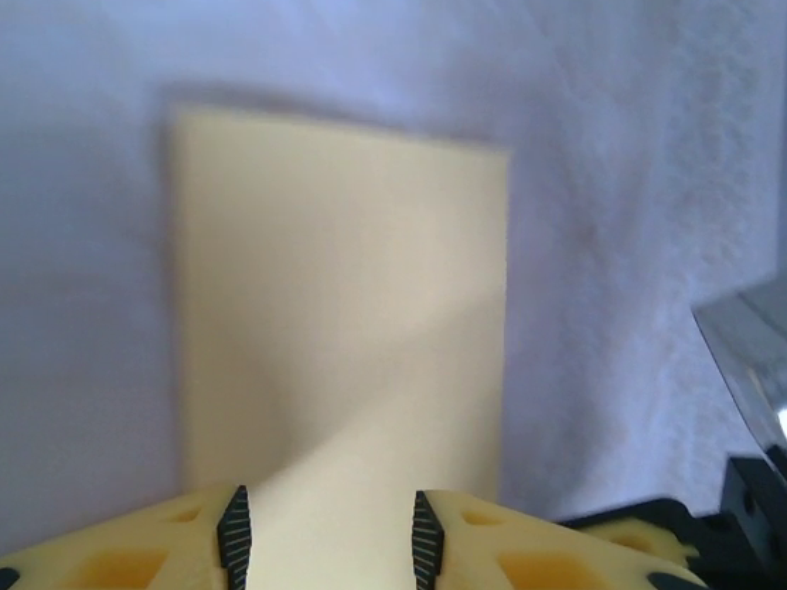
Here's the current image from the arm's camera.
Find how much the creased yellow paper sheet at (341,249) is above or below the end effector axis, per the wrist camera.
1: down 0.033 metres
2: up 0.033 metres
2
Along the direction of approach, how far does the creased yellow paper sheet lie ahead of the tips?
1: 0.078 metres
2: 0.156 metres
3: 0.039 metres
4: 0.020 metres
3
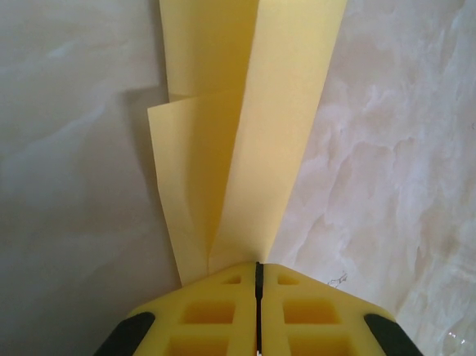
Find how much the creased yellow paper sheet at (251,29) is above or below the end effector axis, per the wrist camera.
1: down 0.067 metres
2: up 0.067 metres
2
Along the direction of approach, how far does the creased yellow paper sheet lie ahead of the tips (meters)?
0.009 metres
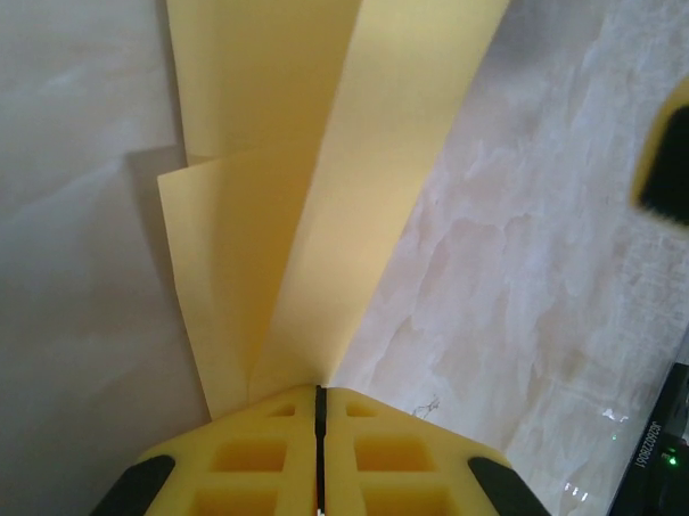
Find how much the creased yellow paper sheet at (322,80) is above or below the end effector axis, per the wrist camera.
1: down 0.065 metres
2: up 0.065 metres
2
